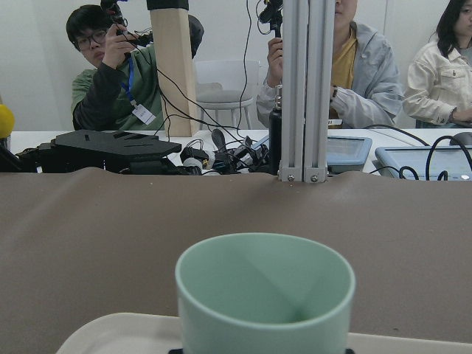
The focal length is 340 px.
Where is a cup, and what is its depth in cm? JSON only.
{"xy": [258, 293], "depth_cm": 18.5}
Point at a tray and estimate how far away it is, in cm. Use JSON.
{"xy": [116, 333], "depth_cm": 25.8}
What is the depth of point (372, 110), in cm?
119.1
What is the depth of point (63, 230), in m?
0.412
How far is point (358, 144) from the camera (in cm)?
90.4
